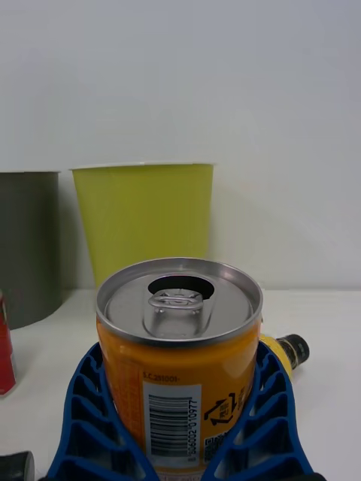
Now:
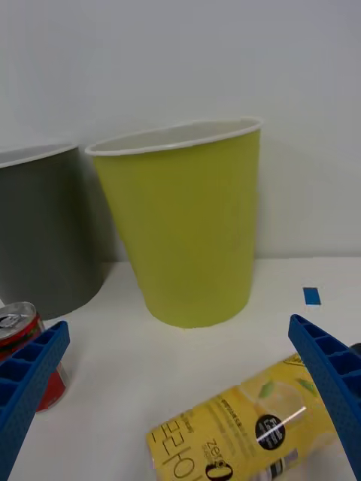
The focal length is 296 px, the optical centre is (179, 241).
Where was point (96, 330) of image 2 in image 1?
[52, 339]
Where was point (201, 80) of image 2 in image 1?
[169, 132]
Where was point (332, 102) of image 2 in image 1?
[267, 159]
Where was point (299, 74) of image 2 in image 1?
[243, 136]
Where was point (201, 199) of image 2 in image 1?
[163, 210]
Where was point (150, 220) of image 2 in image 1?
[118, 226]
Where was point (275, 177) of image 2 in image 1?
[225, 215]
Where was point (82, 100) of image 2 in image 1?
[67, 138]
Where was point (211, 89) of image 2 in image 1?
[176, 140]
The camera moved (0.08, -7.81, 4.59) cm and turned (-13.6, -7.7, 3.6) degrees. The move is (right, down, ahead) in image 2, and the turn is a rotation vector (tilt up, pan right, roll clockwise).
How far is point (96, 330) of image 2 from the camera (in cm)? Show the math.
Match in image 1: (52, 339)
Lens distortion: small
Without the rotation = (52, 339) rotated by (13.6, 7.7, -3.6) degrees = (105, 269)
Parallax in y = 269 - 330 = -61 px
Pixels from centre = 269 - 241 = 28 px
Depth = (focal length * move down - pixels from centre * move ahead) / parallax = (296 * (-7.81) - 28 * 4.59) / (-61) = (-2311.76 - 128.52) / (-61) = -2440.28 / (-61) = 40.0 cm
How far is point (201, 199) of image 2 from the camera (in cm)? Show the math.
Match in image 1: (163, 210)
Lens distortion: small
Without the rotation = (163, 210) rotated by (13.6, 7.7, -3.6) degrees = (199, 135)
Parallax in y = 135 - 199 = -64 px
Pixels from centre = 135 - 241 = -106 px
Depth = (focal length * move down - pixels from centre * move ahead) / parallax = (296 * (-7.81) - (-106) * 4.59) / (-64) = (-2311.76 - (-486.54)) / (-64) = -1825.22 / (-64) = 28.5 cm
